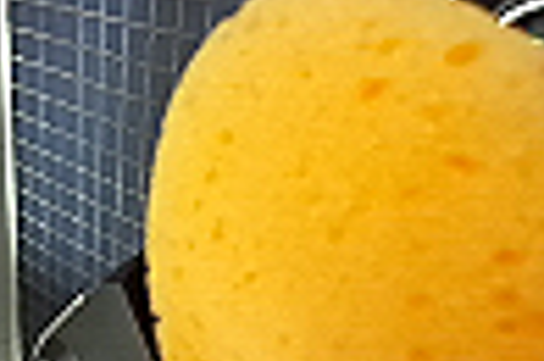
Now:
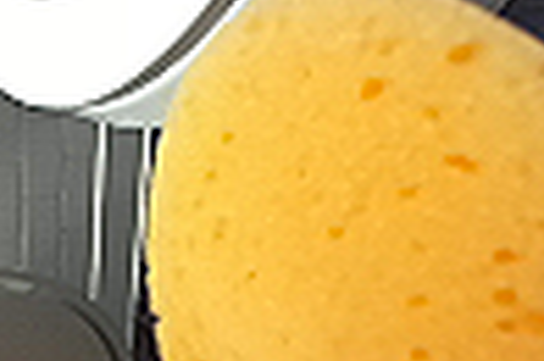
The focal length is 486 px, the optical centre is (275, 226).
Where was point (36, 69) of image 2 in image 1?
out of view
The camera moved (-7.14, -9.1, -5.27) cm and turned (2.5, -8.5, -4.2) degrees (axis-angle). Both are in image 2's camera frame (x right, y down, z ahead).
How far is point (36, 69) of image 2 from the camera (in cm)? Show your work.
Match in image 1: out of view, so can't triangulate
Estimated depth: about 35.9 cm
